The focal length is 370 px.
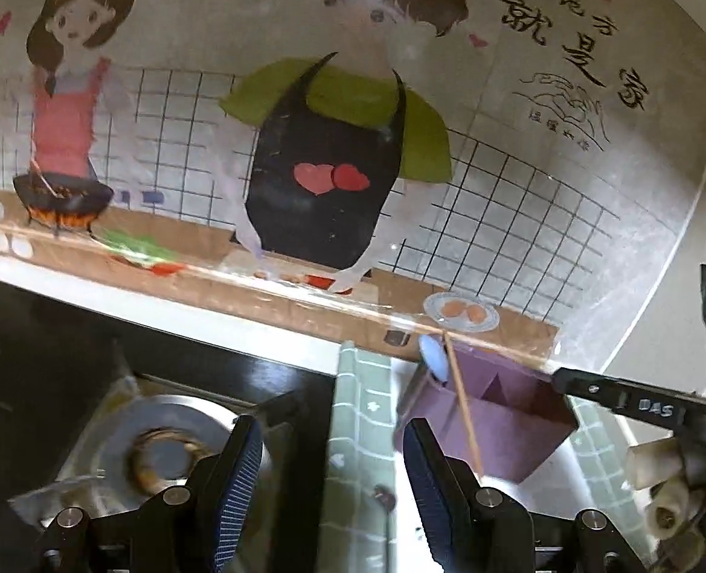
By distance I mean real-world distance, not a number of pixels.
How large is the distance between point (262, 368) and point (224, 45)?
382 mm

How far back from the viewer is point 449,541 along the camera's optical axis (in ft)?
0.21

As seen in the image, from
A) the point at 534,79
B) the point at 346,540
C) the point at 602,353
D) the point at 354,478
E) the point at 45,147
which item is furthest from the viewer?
the point at 602,353

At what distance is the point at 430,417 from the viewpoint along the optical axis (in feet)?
1.11

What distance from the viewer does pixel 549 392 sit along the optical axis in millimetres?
385

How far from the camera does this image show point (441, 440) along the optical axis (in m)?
0.35

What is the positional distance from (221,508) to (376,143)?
396mm

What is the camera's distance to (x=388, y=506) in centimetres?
30.6

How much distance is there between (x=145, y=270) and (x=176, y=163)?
0.513ft

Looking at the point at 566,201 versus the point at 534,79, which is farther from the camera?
the point at 566,201

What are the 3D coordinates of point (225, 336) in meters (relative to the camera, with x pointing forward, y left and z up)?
(0.449, 0.161, -0.061)

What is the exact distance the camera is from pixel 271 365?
16.74 inches

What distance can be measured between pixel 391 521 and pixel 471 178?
0.38 meters

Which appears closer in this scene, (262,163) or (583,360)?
(262,163)

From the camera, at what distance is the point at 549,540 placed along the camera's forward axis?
5.9 cm

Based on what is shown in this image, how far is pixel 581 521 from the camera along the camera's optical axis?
0.06 metres

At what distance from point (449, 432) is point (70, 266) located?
56.9 centimetres

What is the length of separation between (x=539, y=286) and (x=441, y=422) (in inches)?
10.22

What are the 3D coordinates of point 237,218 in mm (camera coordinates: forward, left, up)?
(441, 142, 86)

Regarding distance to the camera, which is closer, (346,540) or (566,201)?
(346,540)

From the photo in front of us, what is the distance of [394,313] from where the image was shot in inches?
19.65

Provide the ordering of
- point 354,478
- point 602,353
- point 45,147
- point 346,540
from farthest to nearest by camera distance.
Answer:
point 602,353 > point 45,147 > point 354,478 > point 346,540

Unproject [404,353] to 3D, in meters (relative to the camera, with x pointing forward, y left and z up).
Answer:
(0.511, -0.073, -0.093)
